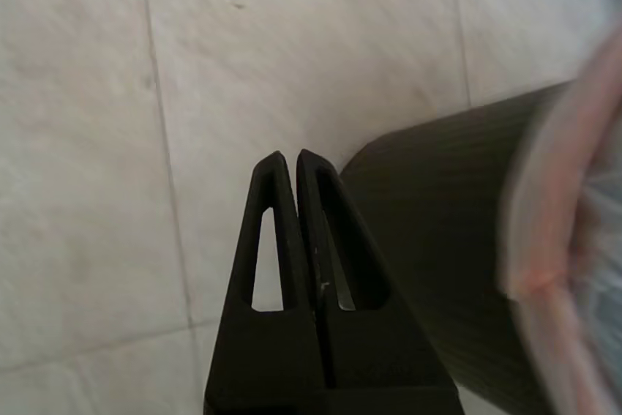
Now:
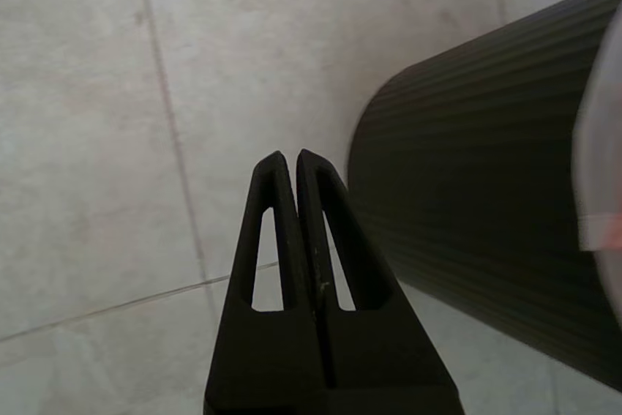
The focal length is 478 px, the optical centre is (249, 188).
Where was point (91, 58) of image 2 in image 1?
[102, 116]
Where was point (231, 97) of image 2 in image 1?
[224, 156]
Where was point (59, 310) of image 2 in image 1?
[53, 346]
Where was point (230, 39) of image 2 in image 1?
[227, 105]
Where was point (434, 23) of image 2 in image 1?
[407, 98]
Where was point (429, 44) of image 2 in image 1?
[402, 117]
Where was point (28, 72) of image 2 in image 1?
[43, 125]
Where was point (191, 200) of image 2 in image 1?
[182, 248]
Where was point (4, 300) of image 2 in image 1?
[2, 334]
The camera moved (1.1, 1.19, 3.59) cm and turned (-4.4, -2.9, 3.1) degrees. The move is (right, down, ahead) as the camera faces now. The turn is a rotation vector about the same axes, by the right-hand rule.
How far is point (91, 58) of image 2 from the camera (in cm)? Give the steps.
Same point in image 1: (102, 116)
Lens distortion: small
Without the rotation = (102, 116) rotated by (4.4, 2.9, -3.1) degrees = (122, 87)
Disparity in x = 122 - 91 = 31 px
Pixels from centre = 122 - 249 = -127 px
Depth = (focal length * move right - pixels from centre * move ahead) / disparity = (478 * 1.1 - (-127) * 3.59) / 31 = (525.8 - (-455.93)) / 31 = 981.73 / 31 = 31.7 cm
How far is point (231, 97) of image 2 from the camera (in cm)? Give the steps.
Same point in image 1: (224, 156)
Lens distortion: small
Without the rotation = (224, 156) rotated by (4.4, 2.9, -3.1) degrees = (245, 120)
Disparity in y = 120 - 97 = 23 px
Pixels from centre = 120 - 188 = -68 px
Depth = (focal length * move down - pixels from centre * move ahead) / disparity = (478 * 1.19 - (-68) * 3.59) / 23 = (568.82 - (-244.12)) / 23 = 812.94 / 23 = 35.3 cm
